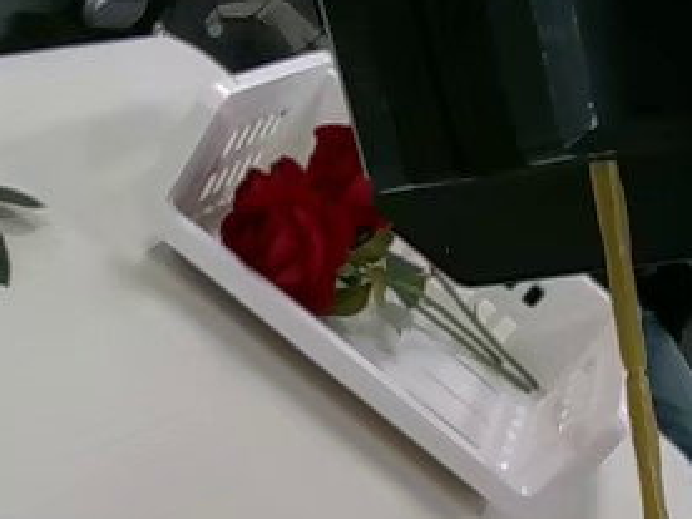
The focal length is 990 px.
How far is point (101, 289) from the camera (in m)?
0.63
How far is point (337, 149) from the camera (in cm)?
70.4
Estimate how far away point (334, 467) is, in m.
0.64
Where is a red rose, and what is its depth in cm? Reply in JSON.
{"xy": [279, 224], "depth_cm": 67.3}
